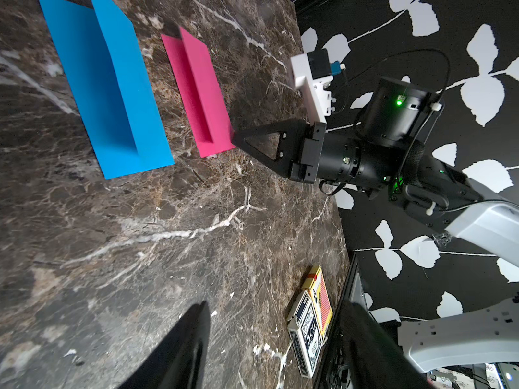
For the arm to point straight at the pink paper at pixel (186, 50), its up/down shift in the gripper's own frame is 10.6 centimetres up.
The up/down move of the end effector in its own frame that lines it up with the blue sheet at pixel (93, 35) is 11.0 centimetres up.
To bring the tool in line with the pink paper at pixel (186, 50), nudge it left.
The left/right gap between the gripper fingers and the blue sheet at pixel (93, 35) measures 13.9 centimetres to the left.
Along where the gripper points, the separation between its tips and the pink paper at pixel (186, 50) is 20.0 centimetres.
